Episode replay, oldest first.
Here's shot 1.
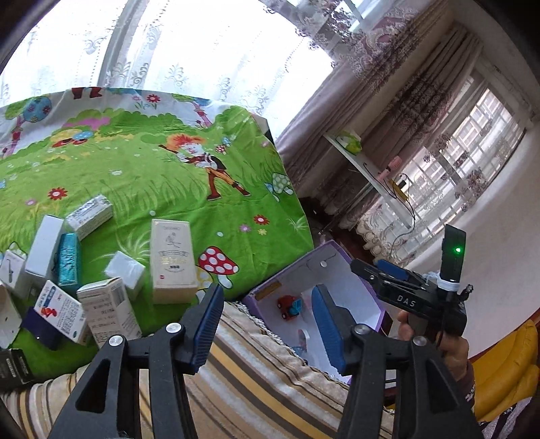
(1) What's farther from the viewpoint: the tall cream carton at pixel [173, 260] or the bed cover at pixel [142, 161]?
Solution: the bed cover
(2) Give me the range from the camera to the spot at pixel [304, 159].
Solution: 1134 mm
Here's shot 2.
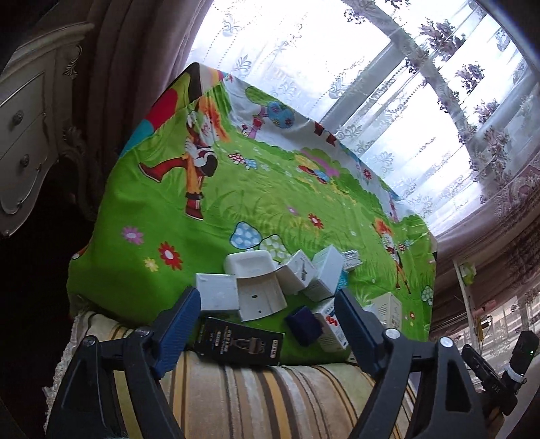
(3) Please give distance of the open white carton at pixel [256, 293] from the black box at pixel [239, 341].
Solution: 85 mm
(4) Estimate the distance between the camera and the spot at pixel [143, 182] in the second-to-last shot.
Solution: 324 mm
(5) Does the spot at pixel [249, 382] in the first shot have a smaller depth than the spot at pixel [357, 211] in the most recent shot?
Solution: yes
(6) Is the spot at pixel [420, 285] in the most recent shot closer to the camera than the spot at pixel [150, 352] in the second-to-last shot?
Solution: no
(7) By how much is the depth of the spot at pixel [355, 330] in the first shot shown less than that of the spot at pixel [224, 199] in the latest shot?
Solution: 249 mm
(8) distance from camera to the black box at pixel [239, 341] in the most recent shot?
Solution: 179 mm
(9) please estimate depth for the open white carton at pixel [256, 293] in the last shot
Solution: 259 mm
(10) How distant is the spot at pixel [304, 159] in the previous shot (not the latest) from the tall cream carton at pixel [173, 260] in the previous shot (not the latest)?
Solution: 1073 mm
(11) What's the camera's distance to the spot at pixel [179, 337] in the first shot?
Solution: 64 mm
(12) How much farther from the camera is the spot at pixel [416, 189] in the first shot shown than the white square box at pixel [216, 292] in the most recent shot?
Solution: 1167 mm
